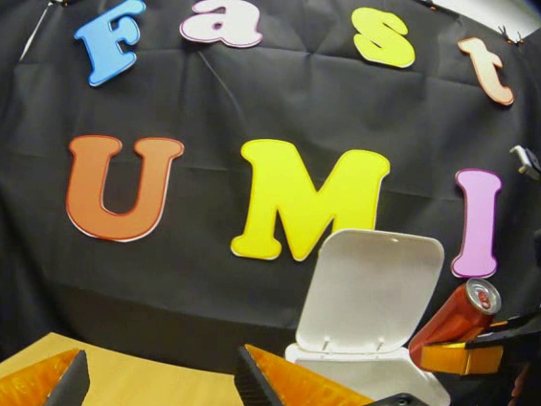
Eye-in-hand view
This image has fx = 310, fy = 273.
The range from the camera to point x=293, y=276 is 69.2 centimeters.
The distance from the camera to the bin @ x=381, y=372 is 37.3 centimeters.
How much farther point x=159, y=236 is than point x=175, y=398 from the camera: 18.3 centimeters.
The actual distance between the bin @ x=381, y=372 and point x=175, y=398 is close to 41.6 centimeters.
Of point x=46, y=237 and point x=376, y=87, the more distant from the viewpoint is point x=376, y=87.
